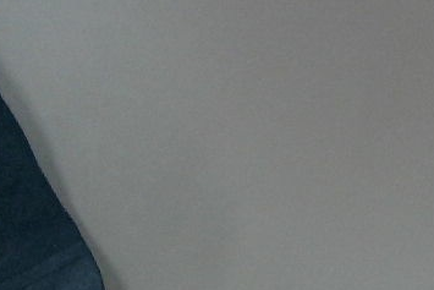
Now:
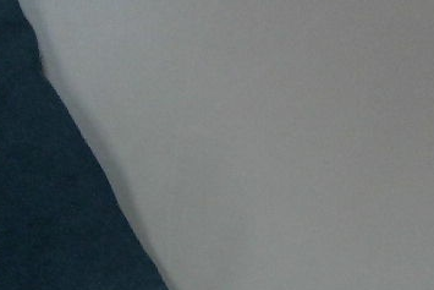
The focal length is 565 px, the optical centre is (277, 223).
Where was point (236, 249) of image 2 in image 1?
[158, 208]
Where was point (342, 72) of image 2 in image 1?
[269, 39]
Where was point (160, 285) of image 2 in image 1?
[78, 242]
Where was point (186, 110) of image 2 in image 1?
[110, 73]
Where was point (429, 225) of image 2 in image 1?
[353, 188]
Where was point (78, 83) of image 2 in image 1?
[1, 46]
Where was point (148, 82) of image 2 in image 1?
[72, 46]
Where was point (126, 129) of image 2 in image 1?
[48, 91]
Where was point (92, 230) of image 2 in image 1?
[9, 188]
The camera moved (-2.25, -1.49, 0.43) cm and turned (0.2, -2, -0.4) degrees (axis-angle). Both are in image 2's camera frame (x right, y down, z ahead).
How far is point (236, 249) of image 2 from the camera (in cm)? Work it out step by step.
Same point in image 1: (158, 208)
Lens distortion: small
With the camera's turn undone = (158, 208) rotated by (-0.2, 2, 0.4) degrees = (179, 209)
Parallax in x = 179 − 236 = -57 px
Pixels from centre = 179 − 277 = -98 px
Depth = (focal length × move right − pixels from centre × move ahead) / parallax = (565 × (-2.25) − (-98) × 0.43) / (-57) = (-1271.25 − (-42.14)) / (-57) = -1229.11 / (-57) = 21.6 cm
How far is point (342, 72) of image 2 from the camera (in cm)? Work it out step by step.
Same point in image 1: (269, 39)
Lens distortion: small
With the camera's turn undone = (269, 39) rotated by (-0.2, 2, 0.4) degrees = (290, 41)
Parallax in x = 290 − 342 = -52 px
Pixels from centre = 290 − 277 = 13 px
Depth = (focal length × move right − pixels from centre × move ahead) / parallax = (565 × (-2.25) − 13 × 0.43) / (-52) = (-1271.25 − 5.59) / (-52) = -1276.84 / (-52) = 24.6 cm
